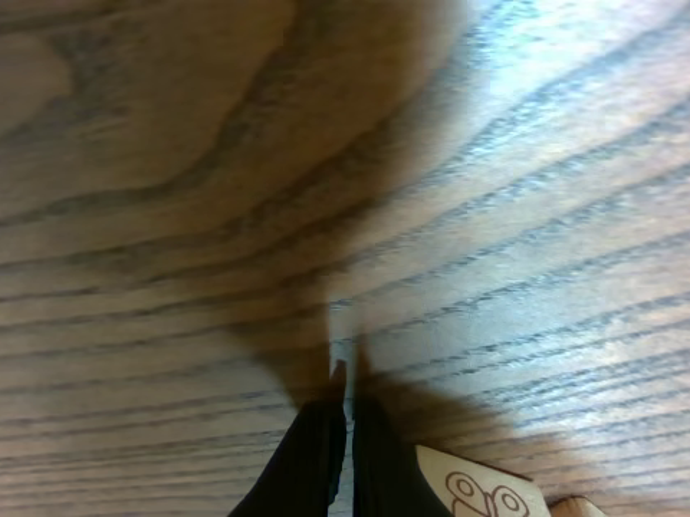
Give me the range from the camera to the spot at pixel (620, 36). 6.3 cm
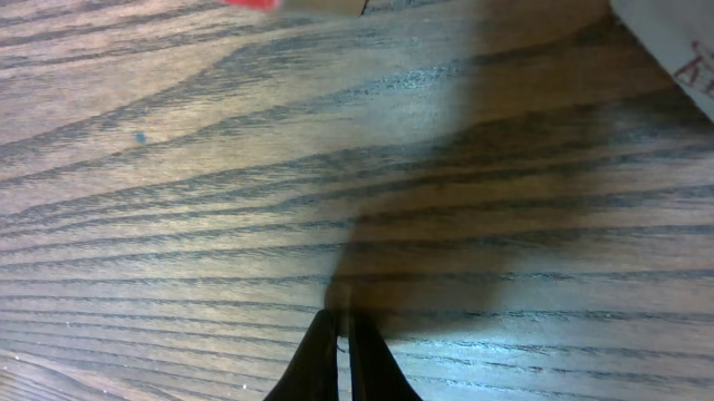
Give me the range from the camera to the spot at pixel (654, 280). 6.8 cm
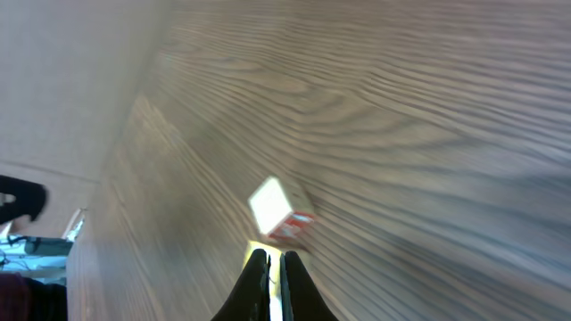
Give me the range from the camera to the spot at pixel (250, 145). 28.4 cm
